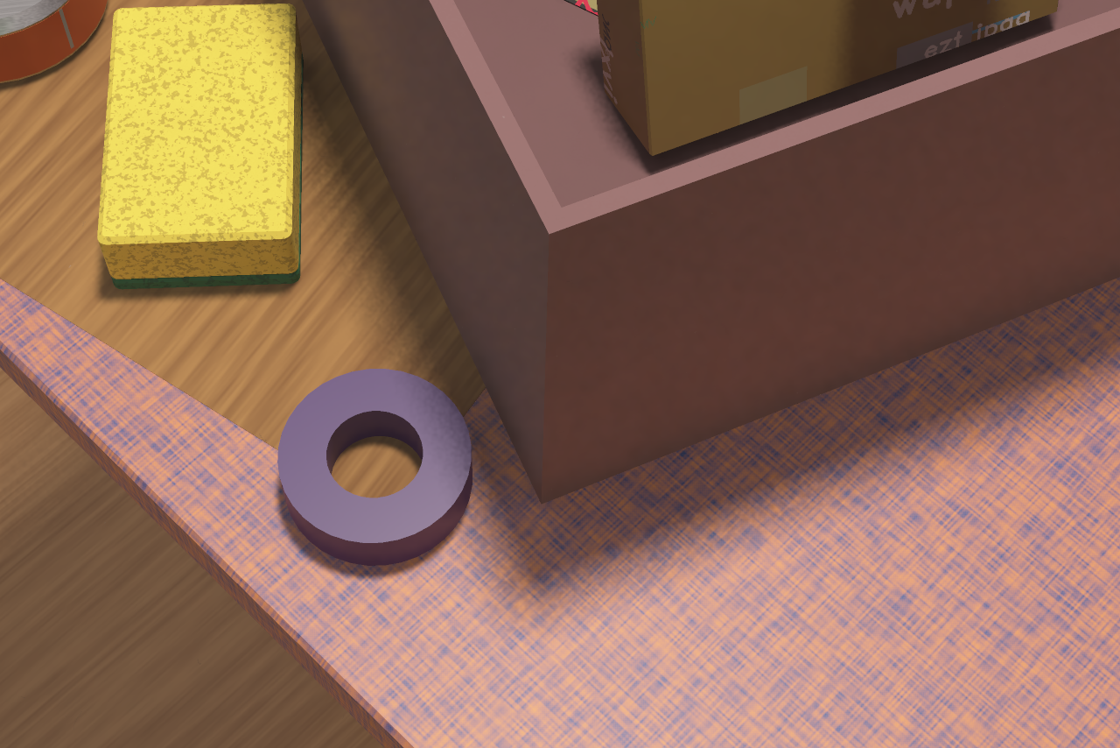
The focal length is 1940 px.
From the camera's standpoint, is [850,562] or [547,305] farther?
[850,562]

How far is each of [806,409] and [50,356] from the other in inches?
10.42

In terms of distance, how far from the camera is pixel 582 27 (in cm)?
74.7

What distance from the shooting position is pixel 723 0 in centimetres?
66.9

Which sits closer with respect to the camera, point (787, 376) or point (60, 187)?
point (787, 376)

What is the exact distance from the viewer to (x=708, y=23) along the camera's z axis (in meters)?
0.67

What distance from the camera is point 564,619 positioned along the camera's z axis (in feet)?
2.08

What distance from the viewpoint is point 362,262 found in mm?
698

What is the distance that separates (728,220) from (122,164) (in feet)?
0.80

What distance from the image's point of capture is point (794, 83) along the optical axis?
27.96 inches

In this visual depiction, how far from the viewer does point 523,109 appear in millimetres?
728

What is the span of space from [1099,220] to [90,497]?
1.10m

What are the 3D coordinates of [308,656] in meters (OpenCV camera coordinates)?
(-0.082, 0.092, 0.633)

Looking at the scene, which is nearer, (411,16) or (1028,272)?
(411,16)

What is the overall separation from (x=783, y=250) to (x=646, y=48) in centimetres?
13.1

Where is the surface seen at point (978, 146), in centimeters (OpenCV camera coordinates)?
(12.2, -6.6, 56.6)

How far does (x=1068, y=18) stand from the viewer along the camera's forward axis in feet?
2.47
